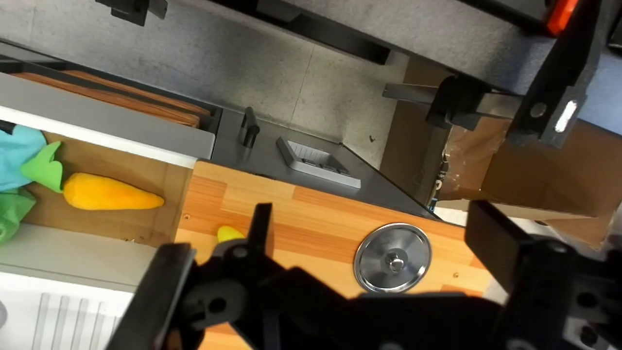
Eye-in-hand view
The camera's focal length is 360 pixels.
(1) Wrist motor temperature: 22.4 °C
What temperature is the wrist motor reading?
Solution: It reads 22.4 °C.
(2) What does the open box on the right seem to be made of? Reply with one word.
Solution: Cardboard
(3) What's the depth to the spot at (491, 268)?
Solution: Seen from the camera, the spot at (491, 268) lies at a depth of 141 mm.
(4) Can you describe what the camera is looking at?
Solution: The camera looks down past dark gripper parts at a counter with a round lid on it. To the left is an open drawer holding a toy vegetable and some cloth-like items, and an open cardboard box sits on the right. A grey floor shows near the top.
(5) How far from the spot at (204, 250) is the lid at (395, 259)?
Solution: Straight-line distance, the lid at (395, 259) to the spot at (204, 250): 223 mm.
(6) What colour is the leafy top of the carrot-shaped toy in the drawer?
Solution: The leafy top is green.
(7) i need the depth for the spot at (204, 250)
Solution: The camera depth at the spot at (204, 250) is 384 mm.
(8) How far is the lid at (395, 259) from where the picture was taken?
Solution: As far as I can tell, the lid at (395, 259) is 430 mm from the camera.
